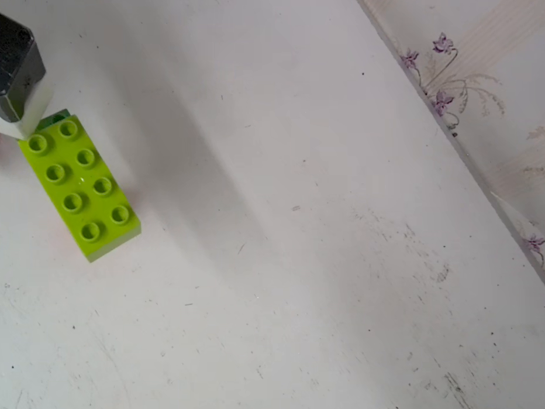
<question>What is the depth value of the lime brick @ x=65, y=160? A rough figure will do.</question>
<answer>Around 8 inches.</answer>
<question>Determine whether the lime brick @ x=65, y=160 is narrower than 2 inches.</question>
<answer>Yes.</answer>
